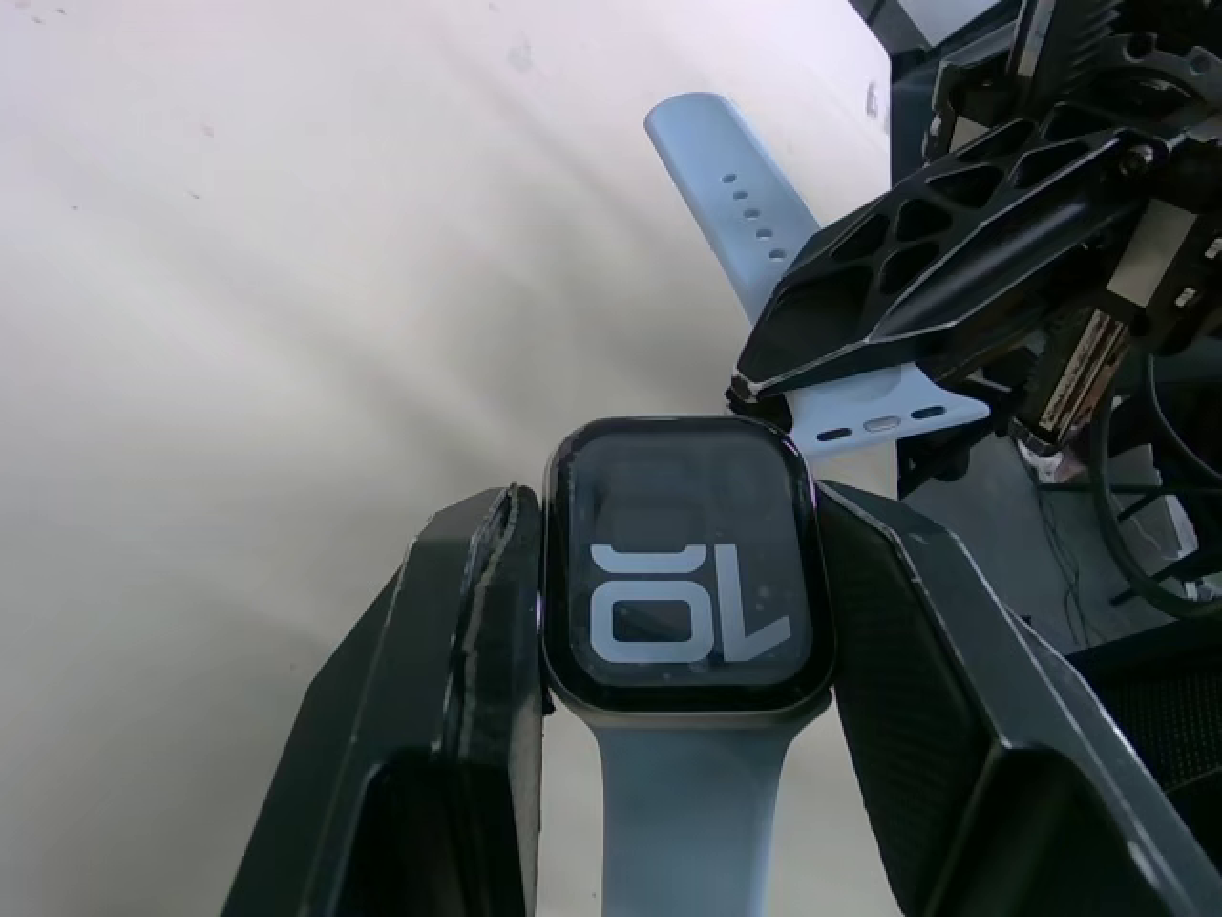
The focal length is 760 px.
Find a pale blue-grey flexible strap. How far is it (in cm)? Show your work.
Pixel: (690, 793)
Edge pixels: (604, 823), (772, 820)
Span in the image = √((772 - 604)² + (823 - 820)²) = 168 px
Real span ≈ 1.9 cm
Distance from the camera = focal length × real span / span in the image = 760 × 1.9 / 168 = 8.6 cm
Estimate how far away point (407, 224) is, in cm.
18.6
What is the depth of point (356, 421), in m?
0.157
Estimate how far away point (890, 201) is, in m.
0.120
